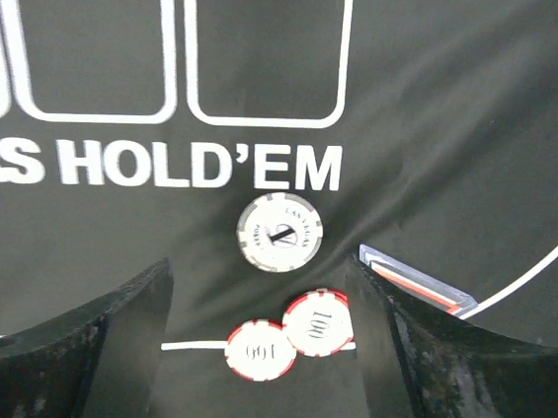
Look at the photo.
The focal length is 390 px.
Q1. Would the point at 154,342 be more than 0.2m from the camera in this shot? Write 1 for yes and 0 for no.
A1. 0

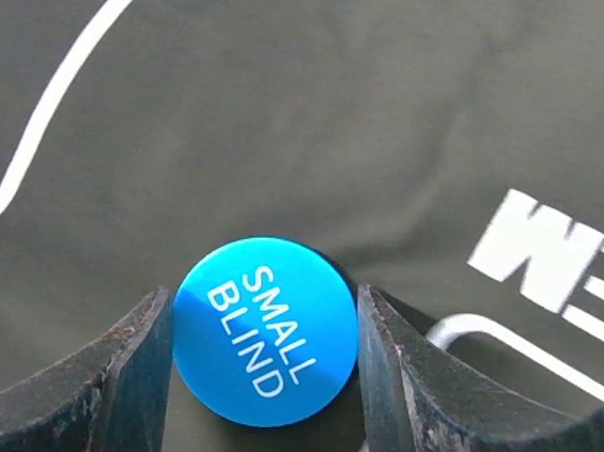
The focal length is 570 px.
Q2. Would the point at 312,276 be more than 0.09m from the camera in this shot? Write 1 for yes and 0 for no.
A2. 1

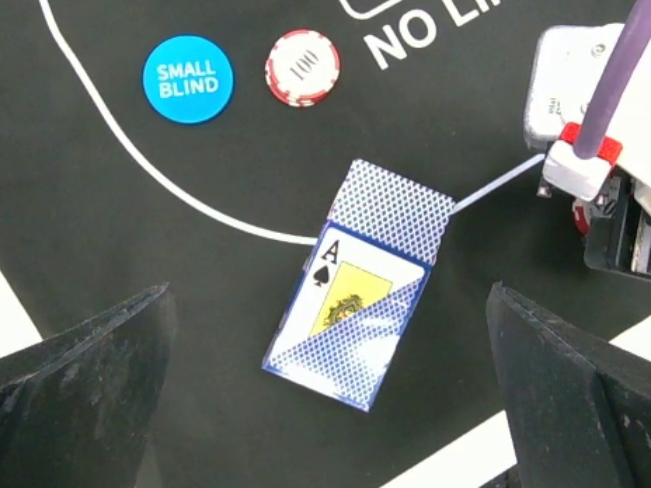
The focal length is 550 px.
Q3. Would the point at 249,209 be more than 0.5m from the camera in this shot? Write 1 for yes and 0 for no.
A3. 0

